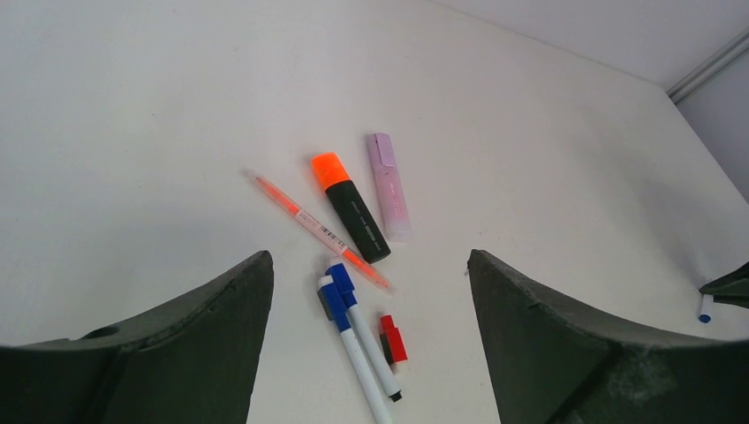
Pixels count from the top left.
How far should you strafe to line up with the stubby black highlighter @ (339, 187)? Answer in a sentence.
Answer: The side offset from the fingertips to the stubby black highlighter @ (339, 187) works out to 3.0 cm to the left.
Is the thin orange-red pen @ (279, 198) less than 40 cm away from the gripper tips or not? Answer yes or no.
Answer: yes
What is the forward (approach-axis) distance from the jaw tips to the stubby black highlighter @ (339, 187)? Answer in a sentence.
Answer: The forward offset of the stubby black highlighter @ (339, 187) from the gripper's fingertips along the gripper's axis is 14.2 cm.
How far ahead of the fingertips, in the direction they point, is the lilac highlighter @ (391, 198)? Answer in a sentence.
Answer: For the fingertips to be even with the lilac highlighter @ (391, 198), the arm must advance 15.1 cm.
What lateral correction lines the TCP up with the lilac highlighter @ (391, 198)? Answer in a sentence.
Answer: The side-to-side move that centers the gripper on the lilac highlighter @ (391, 198) is 1.6 cm to the right.
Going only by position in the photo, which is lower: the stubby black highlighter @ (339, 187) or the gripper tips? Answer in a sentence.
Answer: In the photo, the gripper tips appear lower than the stubby black highlighter @ (339, 187).
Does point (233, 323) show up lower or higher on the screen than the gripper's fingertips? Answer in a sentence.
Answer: In the frame, point (233, 323) appears lower than the gripper's fingertips.
